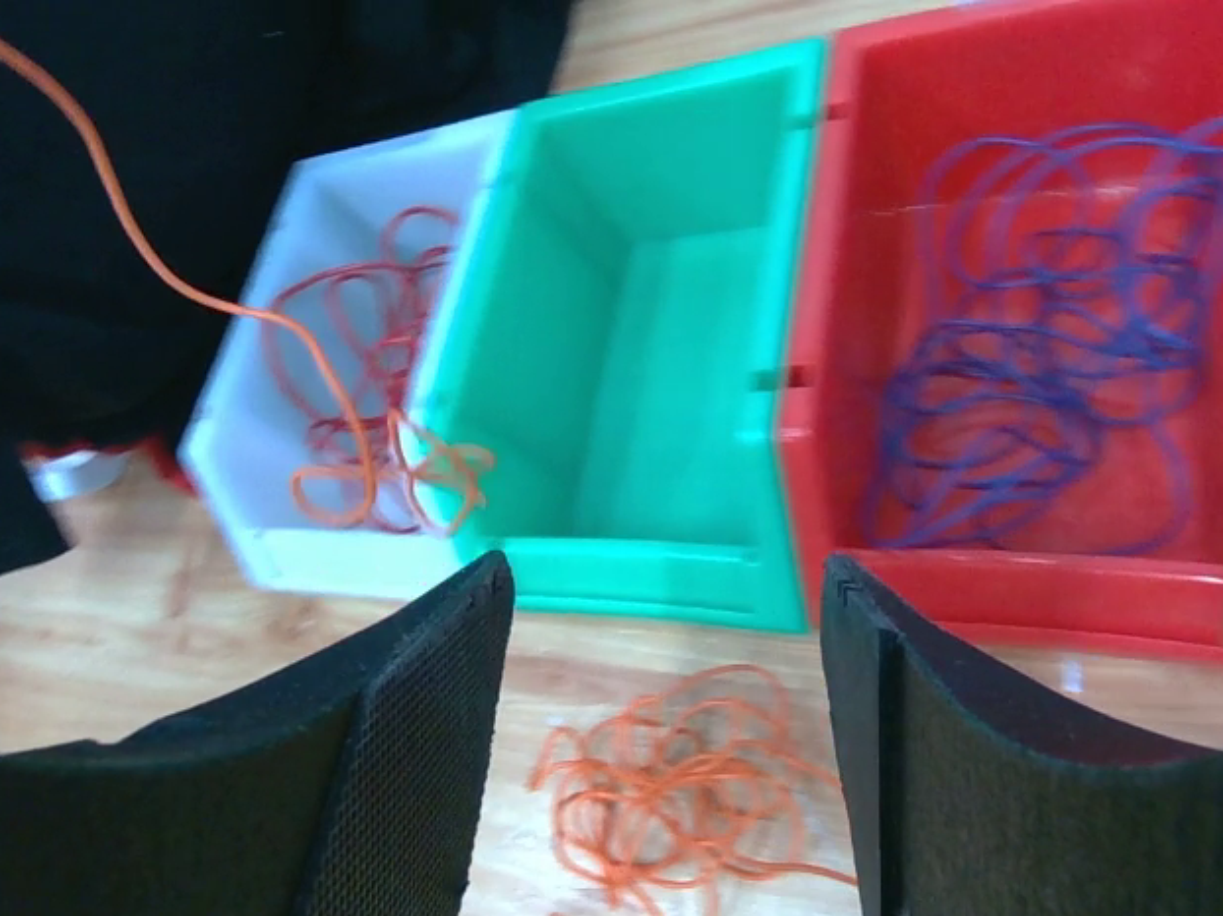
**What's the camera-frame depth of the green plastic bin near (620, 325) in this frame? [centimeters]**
35.5 cm

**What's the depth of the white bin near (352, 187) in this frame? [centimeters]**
36.4 cm

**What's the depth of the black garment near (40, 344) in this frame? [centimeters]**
30.4 cm

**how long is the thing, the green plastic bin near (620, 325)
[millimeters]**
183 mm

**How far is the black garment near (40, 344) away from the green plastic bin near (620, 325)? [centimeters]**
21.3 cm

